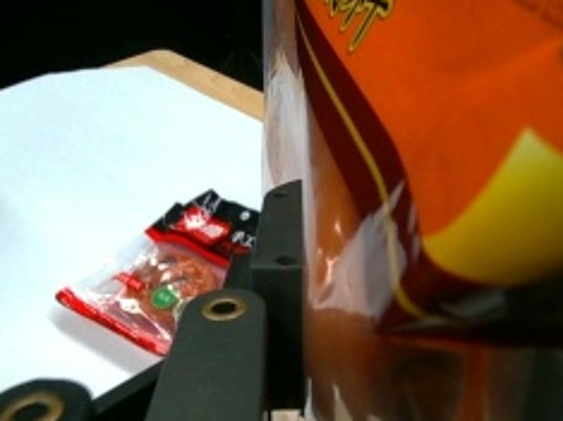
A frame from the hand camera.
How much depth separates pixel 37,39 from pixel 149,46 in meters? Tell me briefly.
0.2 meters.

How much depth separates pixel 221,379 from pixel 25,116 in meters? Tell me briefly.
0.6 meters.

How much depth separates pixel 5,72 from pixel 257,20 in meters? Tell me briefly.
0.3 meters.

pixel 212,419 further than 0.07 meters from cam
No

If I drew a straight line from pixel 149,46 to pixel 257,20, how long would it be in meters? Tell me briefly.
~0.3 meters

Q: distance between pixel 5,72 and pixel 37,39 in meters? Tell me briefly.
roughly 0.1 meters

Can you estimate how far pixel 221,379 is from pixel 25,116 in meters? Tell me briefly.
Straight line: 0.6 meters.

